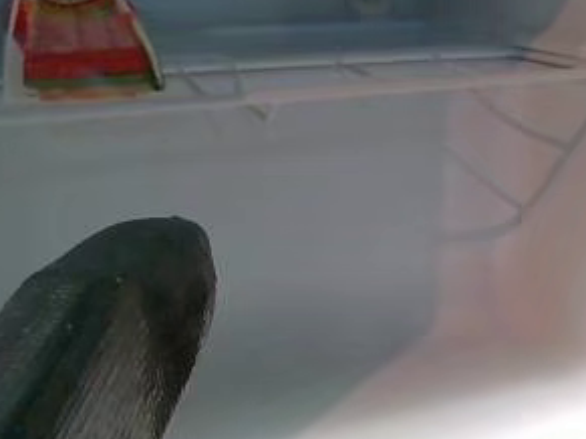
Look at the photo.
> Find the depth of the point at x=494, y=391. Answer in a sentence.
In this image, the depth of the point at x=494, y=391 is roughly 18.4 in.
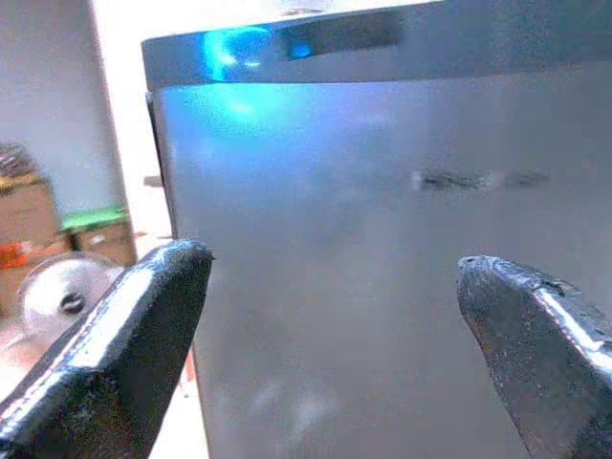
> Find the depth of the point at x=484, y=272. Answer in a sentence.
In this image, the depth of the point at x=484, y=272 is roughly 3.6 in.
